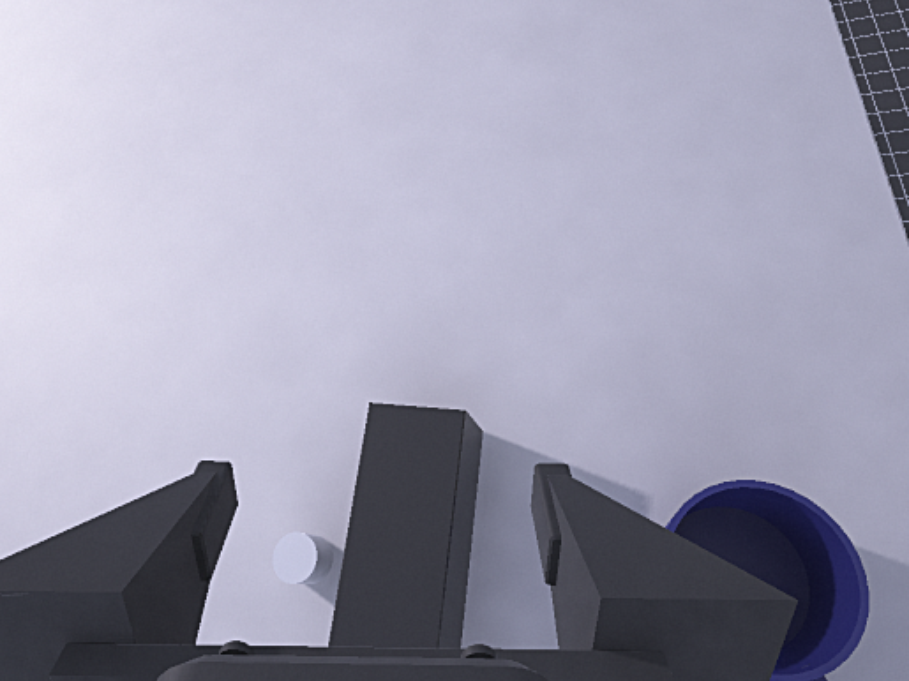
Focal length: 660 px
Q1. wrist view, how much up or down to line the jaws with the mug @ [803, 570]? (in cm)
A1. 16.3 cm down

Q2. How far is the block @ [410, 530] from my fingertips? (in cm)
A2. 20.3 cm

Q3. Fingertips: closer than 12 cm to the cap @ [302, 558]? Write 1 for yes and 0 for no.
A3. 0

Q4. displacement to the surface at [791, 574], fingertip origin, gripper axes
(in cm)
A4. 18.9 cm right, 16.6 cm down, 12.4 cm forward

